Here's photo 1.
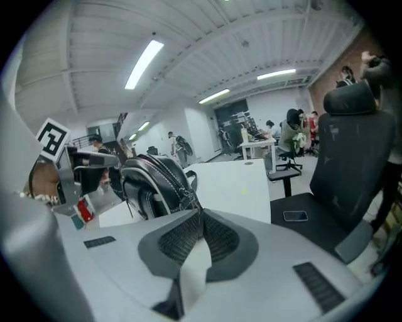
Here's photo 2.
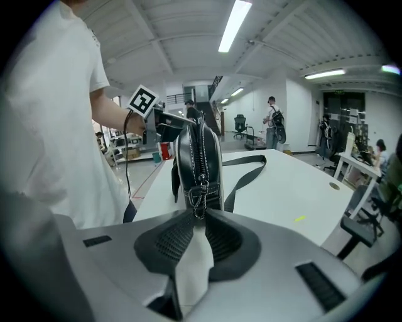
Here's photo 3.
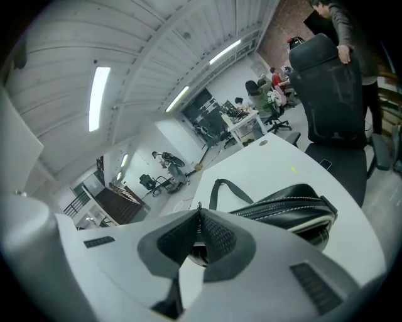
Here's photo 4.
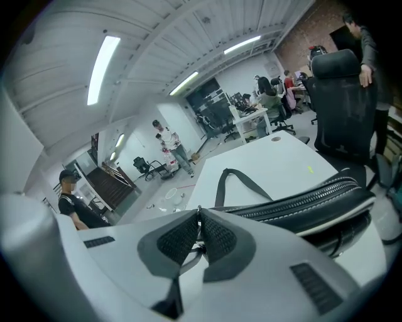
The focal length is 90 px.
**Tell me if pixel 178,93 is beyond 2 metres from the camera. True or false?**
True.

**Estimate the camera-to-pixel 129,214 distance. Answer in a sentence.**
The z-distance from the camera to pixel 129,214 is 2.40 metres.

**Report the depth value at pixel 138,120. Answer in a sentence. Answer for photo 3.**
The range from the camera to pixel 138,120 is 2.86 metres.

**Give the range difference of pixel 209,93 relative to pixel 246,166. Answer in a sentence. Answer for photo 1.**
The depth of pixel 209,93 exceeds that of pixel 246,166 by 2.65 metres.

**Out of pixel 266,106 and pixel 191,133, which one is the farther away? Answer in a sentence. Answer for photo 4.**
Between pixel 191,133 and pixel 266,106, the one that lies farther from the camera is pixel 191,133.

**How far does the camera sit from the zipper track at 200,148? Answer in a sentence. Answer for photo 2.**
Relative to the camera, the zipper track at 200,148 sits at a depth of 0.12 metres.

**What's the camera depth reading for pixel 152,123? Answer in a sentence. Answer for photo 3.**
In camera coordinates, pixel 152,123 has a depth of 3.03 metres.

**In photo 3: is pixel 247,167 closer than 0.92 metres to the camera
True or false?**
True.

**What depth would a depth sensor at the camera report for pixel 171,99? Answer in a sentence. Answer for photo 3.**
From where the picture was taken, pixel 171,99 is about 3.11 metres away.

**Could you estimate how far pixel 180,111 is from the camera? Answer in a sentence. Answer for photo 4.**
Pixel 180,111 appears at a camera distance of 3.74 metres.

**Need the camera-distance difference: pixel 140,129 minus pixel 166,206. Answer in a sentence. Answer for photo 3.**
The distance from the camera to pixel 140,129 exceeds that to pixel 166,206 by 0.45 metres.

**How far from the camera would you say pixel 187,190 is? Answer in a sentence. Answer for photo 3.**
Pixel 187,190 appears at a camera distance of 2.81 metres.

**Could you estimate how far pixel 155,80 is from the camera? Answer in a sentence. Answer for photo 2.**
From the lens, pixel 155,80 is about 2.40 metres away.

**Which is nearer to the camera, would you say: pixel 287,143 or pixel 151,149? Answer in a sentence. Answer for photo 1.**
Of pixel 287,143 and pixel 151,149, nearest the camera position is pixel 287,143.

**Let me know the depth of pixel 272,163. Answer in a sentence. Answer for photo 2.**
Measured from the camera, pixel 272,163 is 0.43 metres away.

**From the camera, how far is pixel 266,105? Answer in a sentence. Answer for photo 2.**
The z-distance from the camera to pixel 266,105 is 2.76 metres.

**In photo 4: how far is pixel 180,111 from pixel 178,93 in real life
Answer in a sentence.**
The distance from pixel 178,93 to pixel 180,111 is 1.00 metres.

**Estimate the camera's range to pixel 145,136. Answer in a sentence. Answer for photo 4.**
Looking through the camera, pixel 145,136 is about 3.59 metres away.

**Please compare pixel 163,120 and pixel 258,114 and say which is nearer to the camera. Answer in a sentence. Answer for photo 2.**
For pixel 163,120 versus pixel 258,114, closer to the camera is pixel 163,120.

